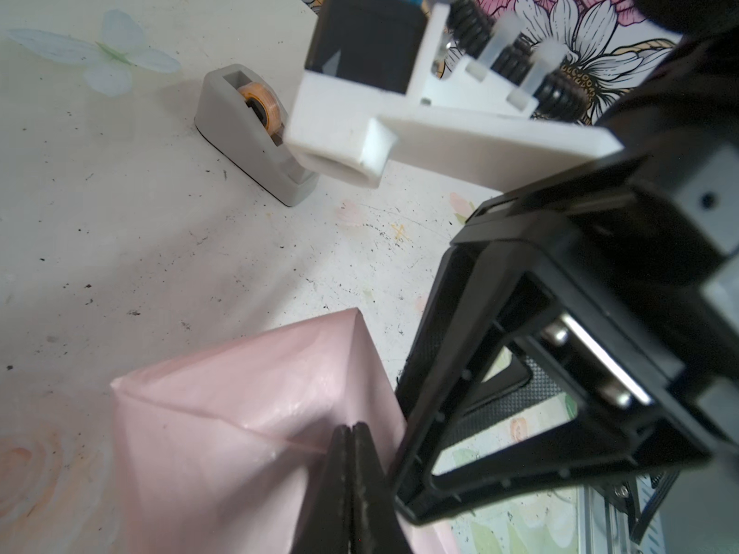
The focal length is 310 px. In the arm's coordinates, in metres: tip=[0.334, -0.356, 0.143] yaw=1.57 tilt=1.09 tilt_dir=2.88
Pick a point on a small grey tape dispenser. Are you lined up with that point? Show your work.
Small grey tape dispenser: at (246, 134)
Going straight down, the gripper lands at: (257, 465)
Error right in the picture ≈ -0.050 m
Error up in the picture ≈ 0.227 m
Picture right, in the arm's axes = (cos(yaw), sin(yaw)) = (cos(1.57), sin(1.57)) = (0.001, 1.000)
Picture up, in the arm's axes = (-sin(yaw), cos(yaw)) = (-1.000, 0.001)
Move = error right * picture right + error up * picture up = -0.050 * (0.001, 1.000) + 0.227 * (-1.000, 0.001) = (-0.227, -0.050) m
New position = tip + move = (0.334, -0.356) + (-0.227, -0.050) = (0.107, -0.406) m
Distance to move = sqrt((-0.227)^2 + (-0.050)^2) = 0.232 m
Lined up (within 0.02 m)? 0.232 >= 0.02, so no
